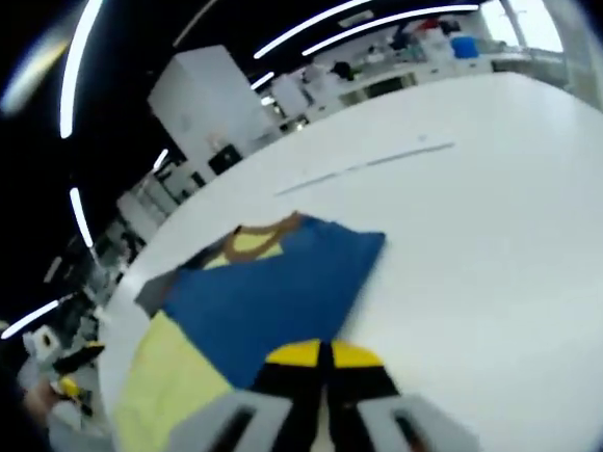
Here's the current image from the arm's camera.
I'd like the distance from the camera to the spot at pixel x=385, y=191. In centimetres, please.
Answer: 21.8 cm
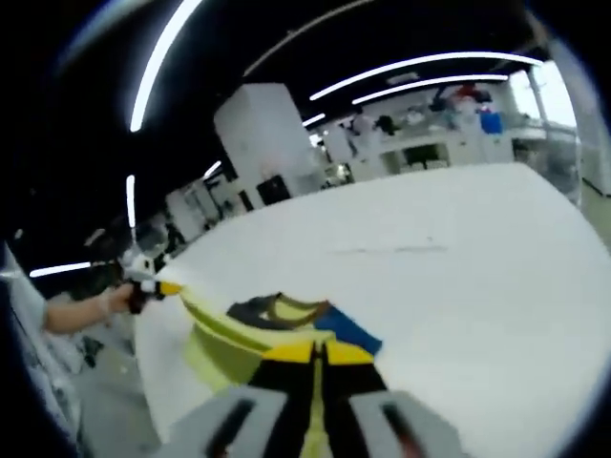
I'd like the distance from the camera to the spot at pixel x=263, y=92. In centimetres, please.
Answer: 239.5 cm
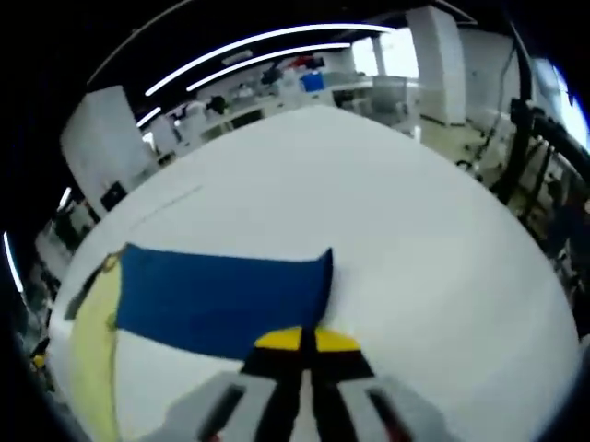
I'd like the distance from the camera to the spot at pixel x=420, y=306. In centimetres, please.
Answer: 11.6 cm
